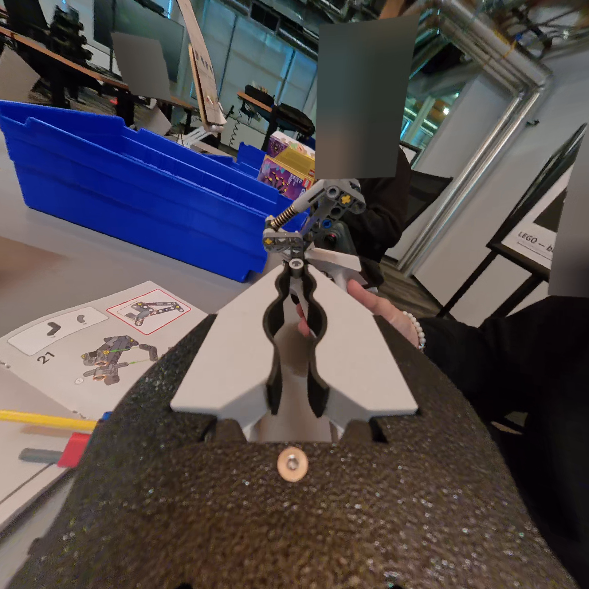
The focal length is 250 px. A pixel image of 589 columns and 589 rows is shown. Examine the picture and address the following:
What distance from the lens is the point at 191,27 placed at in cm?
81.9

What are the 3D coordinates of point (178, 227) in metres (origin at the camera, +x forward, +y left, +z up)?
(0.301, 0.141, 0.081)

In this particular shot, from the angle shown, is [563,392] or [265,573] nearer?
[265,573]

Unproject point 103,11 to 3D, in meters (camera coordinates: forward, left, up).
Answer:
(3.906, 2.998, 4.433)

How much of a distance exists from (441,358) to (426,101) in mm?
5285

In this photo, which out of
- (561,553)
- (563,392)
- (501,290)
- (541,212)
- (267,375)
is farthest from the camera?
(501,290)

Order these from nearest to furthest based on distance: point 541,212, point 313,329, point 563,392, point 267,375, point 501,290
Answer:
point 267,375
point 313,329
point 563,392
point 541,212
point 501,290

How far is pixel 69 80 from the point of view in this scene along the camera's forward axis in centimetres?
239.2

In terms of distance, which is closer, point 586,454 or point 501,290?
point 586,454

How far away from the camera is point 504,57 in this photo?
2523 mm

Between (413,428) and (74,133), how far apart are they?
48.6cm

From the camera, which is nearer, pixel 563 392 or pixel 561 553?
pixel 561 553

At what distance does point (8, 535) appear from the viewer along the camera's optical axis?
0.354 ft

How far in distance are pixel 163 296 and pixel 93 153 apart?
0.529 feet

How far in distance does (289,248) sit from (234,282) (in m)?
0.216

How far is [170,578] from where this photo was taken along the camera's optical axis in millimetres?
37

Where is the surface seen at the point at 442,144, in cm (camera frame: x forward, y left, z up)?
(334.1, -200.4, 201.9)

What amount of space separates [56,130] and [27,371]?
0.233m

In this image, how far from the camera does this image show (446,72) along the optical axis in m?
3.672

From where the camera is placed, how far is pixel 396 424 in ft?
0.200

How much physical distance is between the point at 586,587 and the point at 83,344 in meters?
0.395

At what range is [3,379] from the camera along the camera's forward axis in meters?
0.148

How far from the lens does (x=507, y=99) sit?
3.071m
